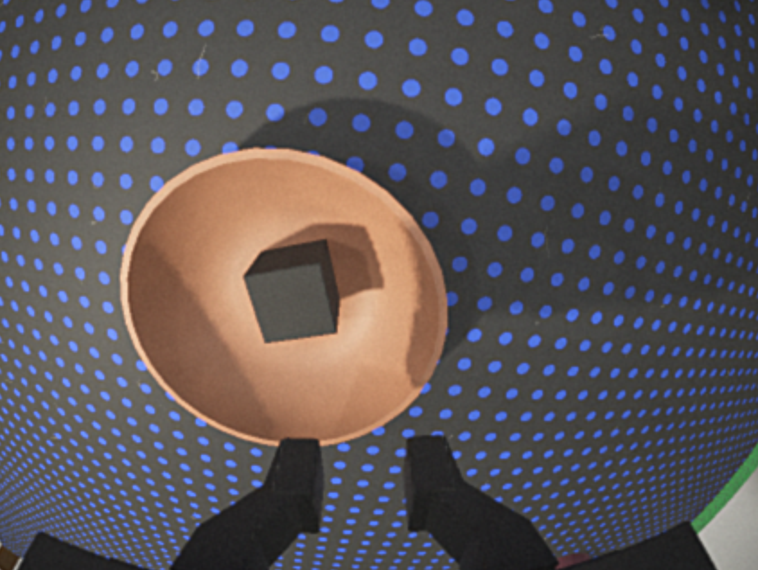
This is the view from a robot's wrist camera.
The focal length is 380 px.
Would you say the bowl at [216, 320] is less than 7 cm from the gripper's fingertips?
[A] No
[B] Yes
A

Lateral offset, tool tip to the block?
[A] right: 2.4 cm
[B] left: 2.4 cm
B

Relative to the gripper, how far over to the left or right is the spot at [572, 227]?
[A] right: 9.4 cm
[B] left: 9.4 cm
A

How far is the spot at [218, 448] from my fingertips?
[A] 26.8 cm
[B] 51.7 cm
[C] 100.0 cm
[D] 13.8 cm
D

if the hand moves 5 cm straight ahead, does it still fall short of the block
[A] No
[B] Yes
A

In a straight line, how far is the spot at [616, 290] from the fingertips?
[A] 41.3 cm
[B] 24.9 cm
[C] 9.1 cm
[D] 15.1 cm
D

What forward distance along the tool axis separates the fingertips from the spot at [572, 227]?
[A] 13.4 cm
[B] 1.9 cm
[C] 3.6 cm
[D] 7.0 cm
D

